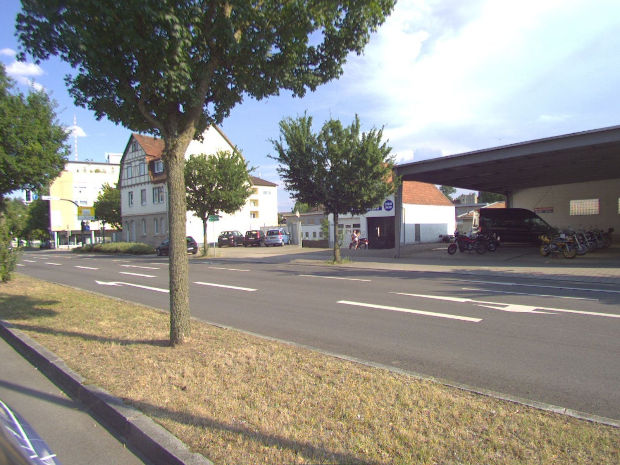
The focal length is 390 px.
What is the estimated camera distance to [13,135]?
1061 cm

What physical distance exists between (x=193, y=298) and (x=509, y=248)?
22872 millimetres

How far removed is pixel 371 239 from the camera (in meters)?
37.7

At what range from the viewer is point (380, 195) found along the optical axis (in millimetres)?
18289

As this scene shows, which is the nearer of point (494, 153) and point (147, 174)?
point (494, 153)

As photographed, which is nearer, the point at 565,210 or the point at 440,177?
the point at 440,177

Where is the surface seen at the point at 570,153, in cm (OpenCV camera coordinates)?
(1280, -379, 1851)

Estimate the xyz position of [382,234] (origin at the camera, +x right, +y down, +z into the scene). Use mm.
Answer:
(8240, 181, 43596)

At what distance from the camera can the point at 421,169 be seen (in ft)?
64.2

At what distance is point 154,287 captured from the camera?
11.7 meters

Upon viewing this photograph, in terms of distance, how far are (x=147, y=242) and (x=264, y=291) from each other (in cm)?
3325

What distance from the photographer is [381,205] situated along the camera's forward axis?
64.1 ft

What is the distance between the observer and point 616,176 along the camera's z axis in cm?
2652

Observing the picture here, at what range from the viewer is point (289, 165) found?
1994cm

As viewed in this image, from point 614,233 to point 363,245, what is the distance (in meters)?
19.6

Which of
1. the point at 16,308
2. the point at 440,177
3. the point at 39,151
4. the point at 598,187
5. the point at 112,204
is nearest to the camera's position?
the point at 16,308

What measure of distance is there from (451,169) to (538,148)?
6.37 metres

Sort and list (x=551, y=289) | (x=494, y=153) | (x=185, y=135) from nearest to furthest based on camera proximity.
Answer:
1. (x=185, y=135)
2. (x=551, y=289)
3. (x=494, y=153)

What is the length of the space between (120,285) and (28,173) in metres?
4.06

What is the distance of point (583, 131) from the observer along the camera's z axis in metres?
14.7

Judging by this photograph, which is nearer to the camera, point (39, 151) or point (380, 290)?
point (380, 290)

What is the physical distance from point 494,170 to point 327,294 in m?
15.6

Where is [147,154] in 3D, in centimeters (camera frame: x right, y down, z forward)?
(-1614, -751, 3896)
